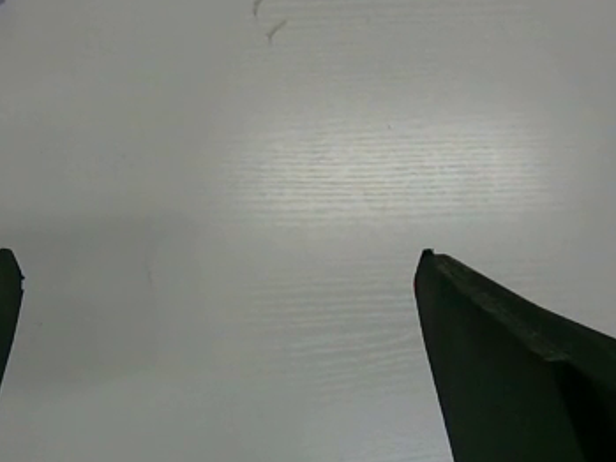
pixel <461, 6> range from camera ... 37.3 centimetres
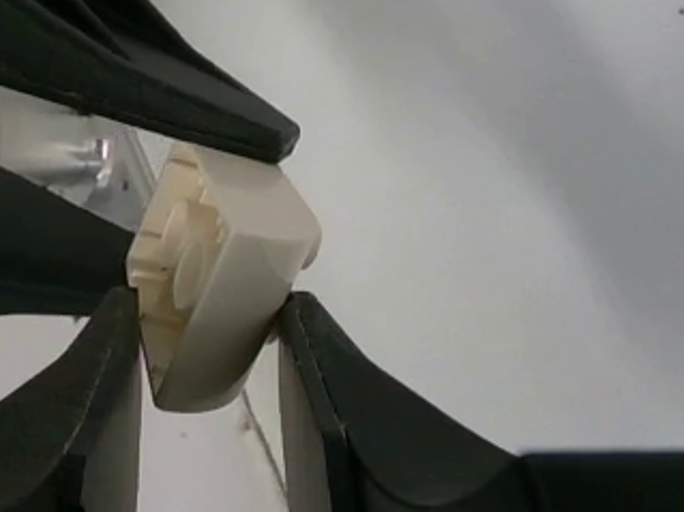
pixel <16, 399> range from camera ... 9.1 centimetres
